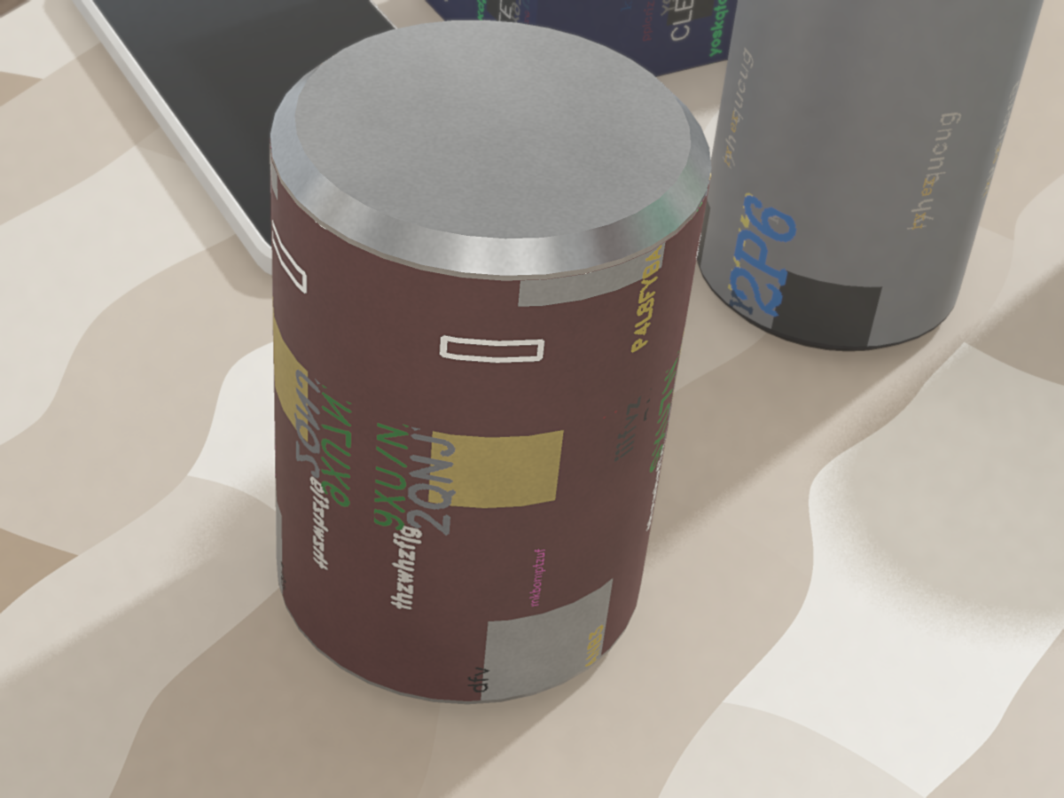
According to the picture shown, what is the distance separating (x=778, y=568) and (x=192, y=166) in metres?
0.190

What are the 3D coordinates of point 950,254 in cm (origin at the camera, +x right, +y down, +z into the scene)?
(9.7, -3.4, 43.5)

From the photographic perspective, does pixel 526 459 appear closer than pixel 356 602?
Yes

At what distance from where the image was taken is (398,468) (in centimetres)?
31.6

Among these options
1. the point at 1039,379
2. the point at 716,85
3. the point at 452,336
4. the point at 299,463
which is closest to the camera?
the point at 452,336

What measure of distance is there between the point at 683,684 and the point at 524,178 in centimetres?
11.7

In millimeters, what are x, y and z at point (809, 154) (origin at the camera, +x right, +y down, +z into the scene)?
(61, -54, 412)

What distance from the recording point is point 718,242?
0.447 m

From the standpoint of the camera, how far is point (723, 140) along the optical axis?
1.431ft

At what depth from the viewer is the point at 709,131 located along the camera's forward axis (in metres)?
0.518

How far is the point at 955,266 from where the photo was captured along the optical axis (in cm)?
44.1

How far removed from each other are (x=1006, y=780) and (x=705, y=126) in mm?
226

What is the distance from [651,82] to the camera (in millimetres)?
324

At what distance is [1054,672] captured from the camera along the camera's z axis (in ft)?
1.234

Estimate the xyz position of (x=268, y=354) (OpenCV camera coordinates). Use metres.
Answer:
(-0.061, -0.010, 0.431)

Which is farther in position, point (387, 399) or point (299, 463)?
point (299, 463)

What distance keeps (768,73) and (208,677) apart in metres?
0.177

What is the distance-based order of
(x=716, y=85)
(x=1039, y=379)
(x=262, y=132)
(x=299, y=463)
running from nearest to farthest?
(x=299, y=463)
(x=1039, y=379)
(x=262, y=132)
(x=716, y=85)

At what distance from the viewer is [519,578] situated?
332 millimetres

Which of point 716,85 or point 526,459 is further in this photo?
point 716,85

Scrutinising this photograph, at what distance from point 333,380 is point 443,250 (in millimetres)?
38

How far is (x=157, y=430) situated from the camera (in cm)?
40.9

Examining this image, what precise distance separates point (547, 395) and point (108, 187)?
0.210 metres
